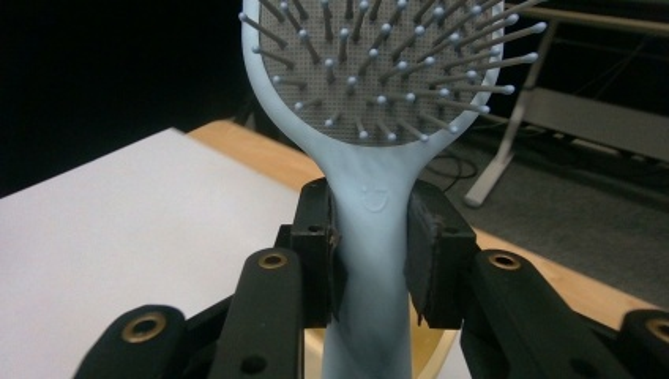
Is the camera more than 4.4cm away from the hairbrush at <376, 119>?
Yes

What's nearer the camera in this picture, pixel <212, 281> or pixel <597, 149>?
Pixel <212, 281> is in front.

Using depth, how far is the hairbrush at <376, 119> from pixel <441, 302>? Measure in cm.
~5cm

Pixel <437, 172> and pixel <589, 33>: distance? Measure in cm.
That's roughly 78cm.

